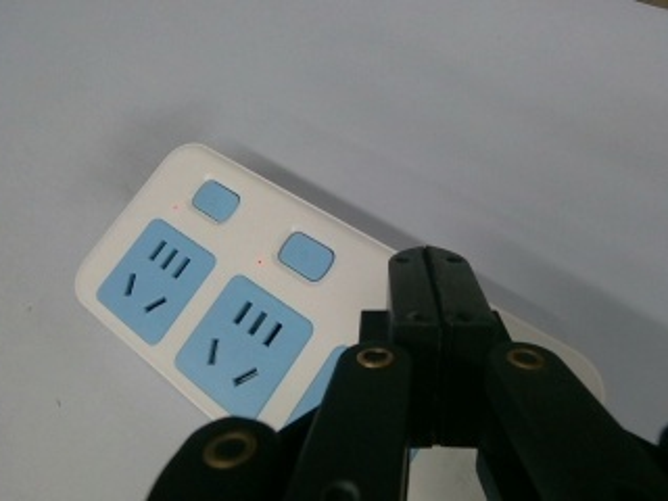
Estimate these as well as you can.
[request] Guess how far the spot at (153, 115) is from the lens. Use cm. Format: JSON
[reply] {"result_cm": 22.7}
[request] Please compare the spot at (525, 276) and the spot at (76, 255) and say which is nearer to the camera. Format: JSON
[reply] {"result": "spot at (525, 276)"}
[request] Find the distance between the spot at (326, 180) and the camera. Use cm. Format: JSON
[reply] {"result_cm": 18.4}
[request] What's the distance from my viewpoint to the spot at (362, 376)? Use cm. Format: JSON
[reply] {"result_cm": 6.7}
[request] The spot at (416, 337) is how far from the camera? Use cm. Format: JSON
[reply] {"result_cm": 7.5}
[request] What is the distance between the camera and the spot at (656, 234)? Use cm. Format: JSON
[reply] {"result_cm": 13.9}
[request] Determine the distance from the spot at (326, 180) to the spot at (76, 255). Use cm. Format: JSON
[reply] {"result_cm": 11.8}
